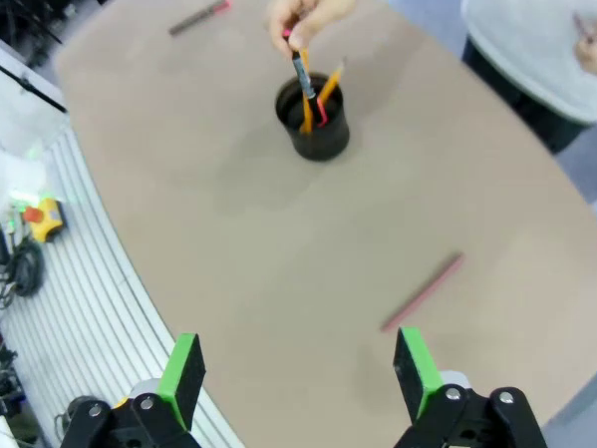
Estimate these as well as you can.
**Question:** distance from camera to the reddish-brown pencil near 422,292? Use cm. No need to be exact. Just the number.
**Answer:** 44

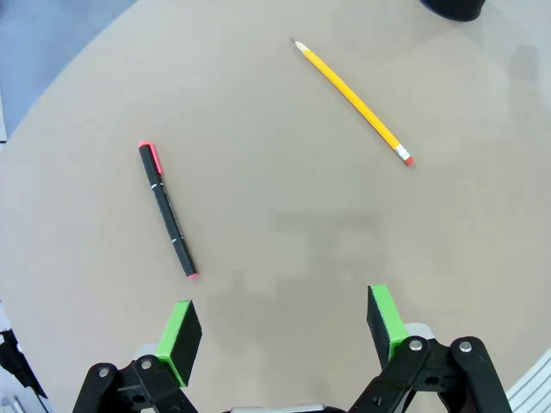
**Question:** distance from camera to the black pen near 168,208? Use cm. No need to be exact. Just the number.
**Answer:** 26

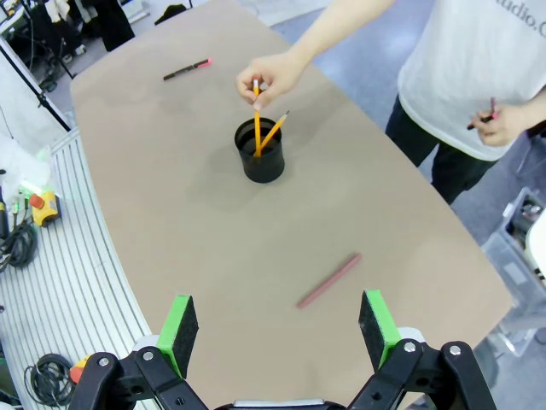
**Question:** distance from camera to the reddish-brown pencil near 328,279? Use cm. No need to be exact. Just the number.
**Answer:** 51

